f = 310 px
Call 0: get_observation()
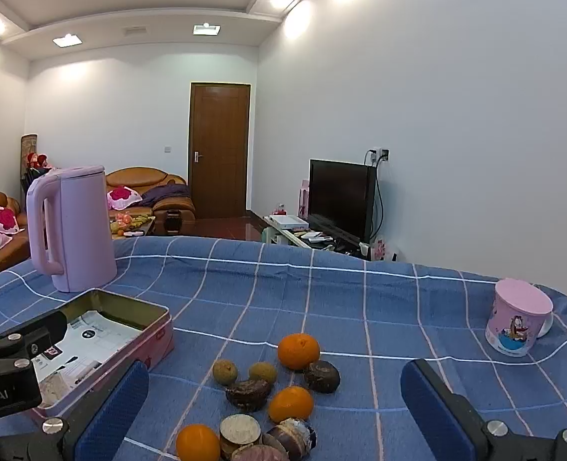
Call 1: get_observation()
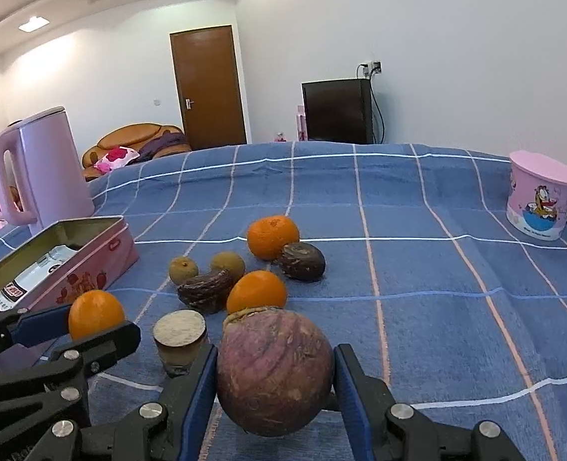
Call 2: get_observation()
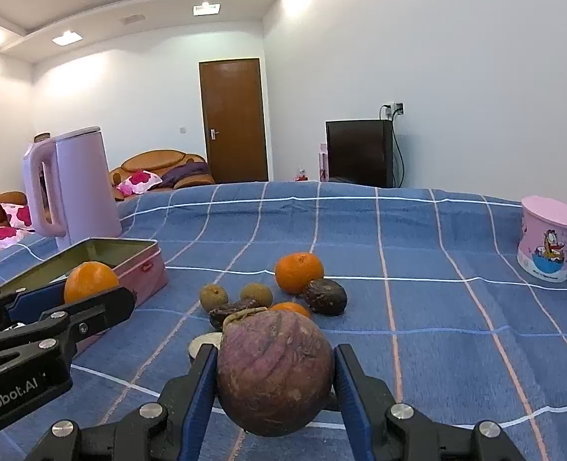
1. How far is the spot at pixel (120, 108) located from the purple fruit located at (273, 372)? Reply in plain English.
Straight line: 464.5 centimeters.
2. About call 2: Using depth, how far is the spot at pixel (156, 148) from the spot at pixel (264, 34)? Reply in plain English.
233.2 centimeters or so.
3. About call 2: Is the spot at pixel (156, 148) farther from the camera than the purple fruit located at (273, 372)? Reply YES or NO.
YES
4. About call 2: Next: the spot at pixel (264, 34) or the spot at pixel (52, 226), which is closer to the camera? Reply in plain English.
The spot at pixel (52, 226) is the nearer one.
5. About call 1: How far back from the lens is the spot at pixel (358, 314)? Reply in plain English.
Its depth is about 19.9 centimeters.
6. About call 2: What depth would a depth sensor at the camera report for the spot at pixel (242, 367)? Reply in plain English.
Roughly 9.1 centimeters.
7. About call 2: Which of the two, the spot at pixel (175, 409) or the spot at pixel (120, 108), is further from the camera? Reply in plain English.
The spot at pixel (120, 108) sits farther back.
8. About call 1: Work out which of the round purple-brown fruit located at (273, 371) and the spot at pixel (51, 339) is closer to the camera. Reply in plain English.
the round purple-brown fruit located at (273, 371)
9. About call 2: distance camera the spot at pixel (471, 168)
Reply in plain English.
The spot at pixel (471, 168) sits about 117.6 centimeters away.
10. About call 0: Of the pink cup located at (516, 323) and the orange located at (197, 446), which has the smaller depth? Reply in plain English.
Going with the orange.
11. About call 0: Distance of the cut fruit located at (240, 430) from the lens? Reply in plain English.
19.6 centimeters from the camera.
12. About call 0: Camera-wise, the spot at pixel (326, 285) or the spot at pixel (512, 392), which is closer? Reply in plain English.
The spot at pixel (512, 392) is nearer the lens.
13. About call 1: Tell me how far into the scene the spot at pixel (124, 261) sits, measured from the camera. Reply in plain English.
The spot at pixel (124, 261) sits about 28.4 centimeters away.
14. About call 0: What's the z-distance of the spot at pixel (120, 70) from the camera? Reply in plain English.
The spot at pixel (120, 70) sits about 354.8 centimeters away.
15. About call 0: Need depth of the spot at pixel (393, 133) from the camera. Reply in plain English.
Maybe 164.7 centimeters.
